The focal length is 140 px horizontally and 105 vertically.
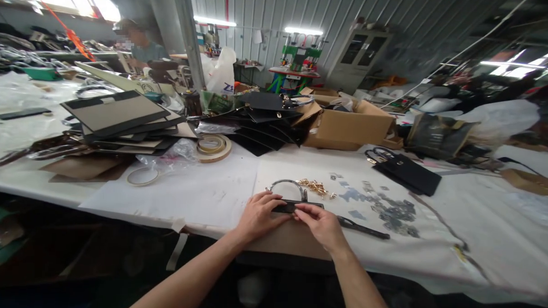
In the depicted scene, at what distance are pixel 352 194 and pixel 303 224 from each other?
0.27m

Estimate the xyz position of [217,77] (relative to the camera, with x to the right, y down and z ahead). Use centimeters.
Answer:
(-32.1, -57.3, 77.5)

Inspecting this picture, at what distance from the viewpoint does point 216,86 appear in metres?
0.80

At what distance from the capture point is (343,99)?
86.2 cm

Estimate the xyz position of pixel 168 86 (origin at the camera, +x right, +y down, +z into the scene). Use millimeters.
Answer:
(-653, -555, 817)

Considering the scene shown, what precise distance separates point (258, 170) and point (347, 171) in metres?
0.39

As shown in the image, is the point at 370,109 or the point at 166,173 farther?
the point at 370,109

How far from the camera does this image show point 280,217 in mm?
378

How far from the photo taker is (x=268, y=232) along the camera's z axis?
0.34 m

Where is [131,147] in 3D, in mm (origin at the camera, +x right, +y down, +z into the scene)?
(-477, -29, 423)

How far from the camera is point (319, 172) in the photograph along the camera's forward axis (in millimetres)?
624

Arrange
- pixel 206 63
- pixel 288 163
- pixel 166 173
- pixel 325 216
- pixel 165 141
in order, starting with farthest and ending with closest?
pixel 206 63
pixel 288 163
pixel 165 141
pixel 166 173
pixel 325 216

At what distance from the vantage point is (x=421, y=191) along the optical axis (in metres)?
0.67

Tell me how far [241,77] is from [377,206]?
514.2cm

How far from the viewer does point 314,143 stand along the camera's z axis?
0.71 meters

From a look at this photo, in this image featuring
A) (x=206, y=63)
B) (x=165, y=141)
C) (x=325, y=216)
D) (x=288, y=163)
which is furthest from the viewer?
(x=206, y=63)

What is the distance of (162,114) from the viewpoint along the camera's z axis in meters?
0.48

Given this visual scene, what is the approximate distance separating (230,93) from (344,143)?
74.3 centimetres

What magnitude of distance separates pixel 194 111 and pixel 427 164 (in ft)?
4.40

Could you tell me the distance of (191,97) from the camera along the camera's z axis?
26.68 inches

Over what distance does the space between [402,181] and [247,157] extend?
687 millimetres
